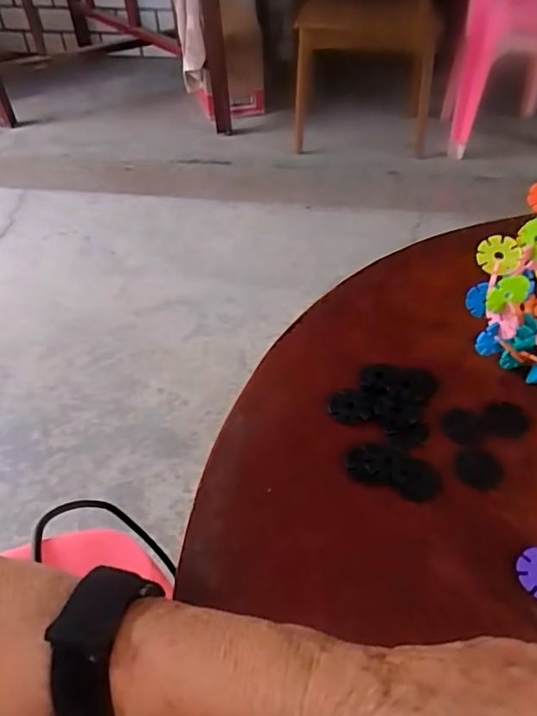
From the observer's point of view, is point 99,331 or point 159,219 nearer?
point 99,331

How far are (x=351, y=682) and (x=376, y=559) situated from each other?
166mm

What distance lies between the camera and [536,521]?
0.331m

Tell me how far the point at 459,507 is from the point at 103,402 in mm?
914

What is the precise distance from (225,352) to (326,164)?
2.874 feet

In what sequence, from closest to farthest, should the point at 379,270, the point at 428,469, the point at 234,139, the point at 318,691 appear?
the point at 318,691
the point at 428,469
the point at 379,270
the point at 234,139

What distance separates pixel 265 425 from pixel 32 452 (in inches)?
30.36

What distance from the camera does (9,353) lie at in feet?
4.014

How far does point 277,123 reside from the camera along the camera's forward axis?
1932mm

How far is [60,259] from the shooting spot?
1.488 meters

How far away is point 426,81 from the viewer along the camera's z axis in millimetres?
1741

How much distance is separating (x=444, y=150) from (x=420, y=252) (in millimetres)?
1346

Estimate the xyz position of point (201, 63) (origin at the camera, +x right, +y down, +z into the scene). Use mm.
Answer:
(-217, -957, 1736)

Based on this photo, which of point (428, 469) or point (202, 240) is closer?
point (428, 469)

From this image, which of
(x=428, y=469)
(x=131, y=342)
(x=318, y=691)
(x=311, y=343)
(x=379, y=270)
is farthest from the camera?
(x=131, y=342)

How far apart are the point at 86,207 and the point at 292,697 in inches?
62.32

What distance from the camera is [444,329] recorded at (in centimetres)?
45.4

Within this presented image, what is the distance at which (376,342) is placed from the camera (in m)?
0.449

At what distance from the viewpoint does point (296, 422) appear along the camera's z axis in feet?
1.309

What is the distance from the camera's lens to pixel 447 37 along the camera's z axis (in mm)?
1714

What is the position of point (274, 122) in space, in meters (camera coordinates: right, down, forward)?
(0.024, -0.858, 1.935)

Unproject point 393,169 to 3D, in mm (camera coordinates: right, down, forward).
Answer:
(403, -607, 1699)

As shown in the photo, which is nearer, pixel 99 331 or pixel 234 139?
pixel 99 331
